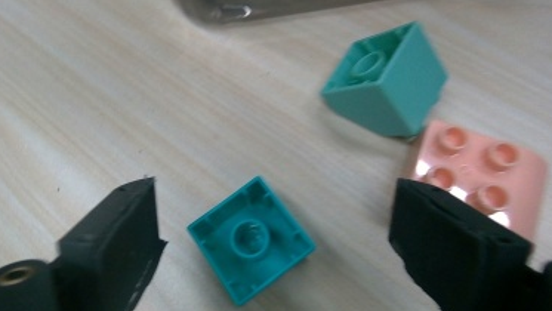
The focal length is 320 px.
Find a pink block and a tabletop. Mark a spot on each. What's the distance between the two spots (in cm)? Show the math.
Pink block: at (483, 163), depth: about 10.9 cm
Tabletop: at (68, 108), depth: about 16.3 cm
Gap in the image plane: about 17.4 cm
Depth gap = 16.3 - 10.9 = 5.4 cm
Total distance = sqrt(gap in the image plane^2 + depth gap^2) = sqrt(17.4^2 + 5.4^2) = 18.2 cm
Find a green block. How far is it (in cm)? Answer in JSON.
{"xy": [384, 79], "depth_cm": 11.3}
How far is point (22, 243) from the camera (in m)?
0.142
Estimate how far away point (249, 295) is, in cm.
10.8
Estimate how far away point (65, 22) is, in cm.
18.2
